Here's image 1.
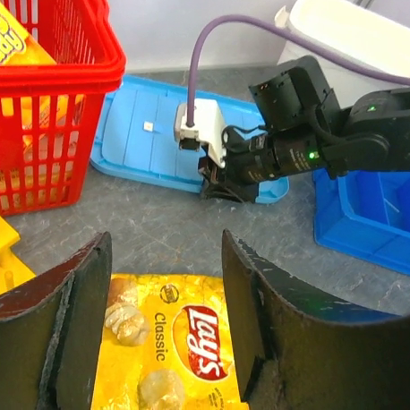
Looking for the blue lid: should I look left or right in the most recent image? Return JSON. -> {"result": "left"}
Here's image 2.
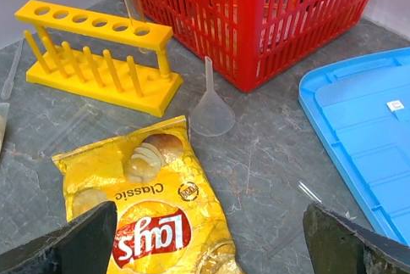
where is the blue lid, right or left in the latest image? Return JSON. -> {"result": "right"}
